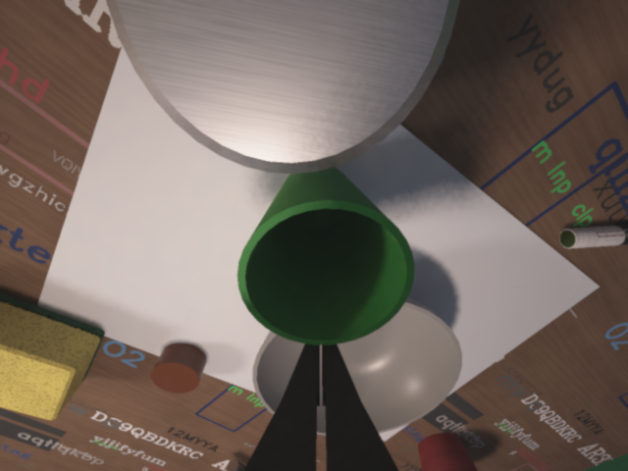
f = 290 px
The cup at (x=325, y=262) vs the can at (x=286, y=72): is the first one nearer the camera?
nope
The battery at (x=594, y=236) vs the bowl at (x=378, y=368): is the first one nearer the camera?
yep
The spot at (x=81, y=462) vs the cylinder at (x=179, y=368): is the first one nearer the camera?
nope
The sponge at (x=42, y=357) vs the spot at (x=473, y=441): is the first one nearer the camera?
yep
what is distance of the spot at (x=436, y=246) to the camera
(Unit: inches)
approximately 8.4 inches
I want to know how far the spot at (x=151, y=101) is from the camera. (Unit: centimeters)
approximately 16.3 centimeters
